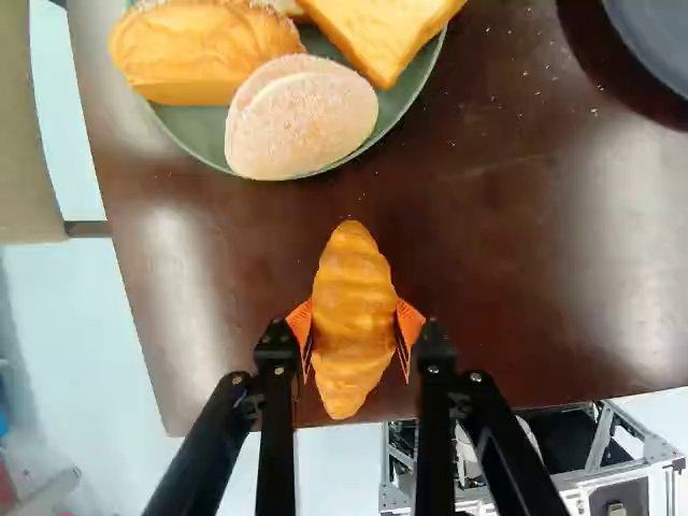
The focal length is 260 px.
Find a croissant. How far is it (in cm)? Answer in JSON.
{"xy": [355, 296], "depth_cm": 15.8}
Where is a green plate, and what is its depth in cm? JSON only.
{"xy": [197, 128], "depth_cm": 21.7}
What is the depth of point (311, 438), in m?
1.108
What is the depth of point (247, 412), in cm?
11.5
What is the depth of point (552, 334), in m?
0.212
